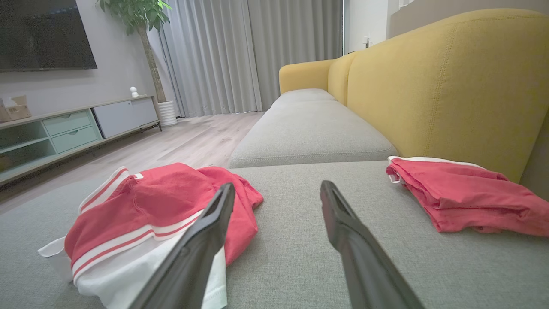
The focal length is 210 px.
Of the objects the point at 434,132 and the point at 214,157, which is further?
the point at 214,157

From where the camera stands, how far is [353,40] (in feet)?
8.357

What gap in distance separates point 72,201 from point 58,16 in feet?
8.828

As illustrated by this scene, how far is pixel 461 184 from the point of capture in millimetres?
260

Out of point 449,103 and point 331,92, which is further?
point 331,92

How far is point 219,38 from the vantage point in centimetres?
334.0

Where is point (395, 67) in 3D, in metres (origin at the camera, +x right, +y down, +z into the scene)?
(0.406, -0.351, 0.699)

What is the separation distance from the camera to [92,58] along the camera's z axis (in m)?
2.218

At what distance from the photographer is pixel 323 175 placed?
15.92 inches

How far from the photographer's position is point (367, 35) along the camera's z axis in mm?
1991

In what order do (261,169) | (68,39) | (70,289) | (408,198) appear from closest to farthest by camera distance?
1. (70,289)
2. (408,198)
3. (261,169)
4. (68,39)

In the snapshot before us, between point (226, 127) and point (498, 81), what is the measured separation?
8.344ft

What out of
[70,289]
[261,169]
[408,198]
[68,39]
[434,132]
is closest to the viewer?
[70,289]

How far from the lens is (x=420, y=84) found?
54.9 cm

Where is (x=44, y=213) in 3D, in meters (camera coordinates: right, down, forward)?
(-0.440, 0.082, 0.382)

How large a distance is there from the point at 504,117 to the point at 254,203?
0.641 meters

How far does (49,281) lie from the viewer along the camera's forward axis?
0.235 m

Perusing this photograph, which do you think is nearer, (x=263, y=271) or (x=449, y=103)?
(x=263, y=271)

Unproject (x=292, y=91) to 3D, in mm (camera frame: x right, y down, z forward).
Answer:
(207, -937, 2477)

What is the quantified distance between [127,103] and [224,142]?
131.4 cm

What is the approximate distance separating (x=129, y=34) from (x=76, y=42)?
3.256 ft

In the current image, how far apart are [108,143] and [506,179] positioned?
11.023 ft

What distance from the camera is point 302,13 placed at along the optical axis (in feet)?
10.156
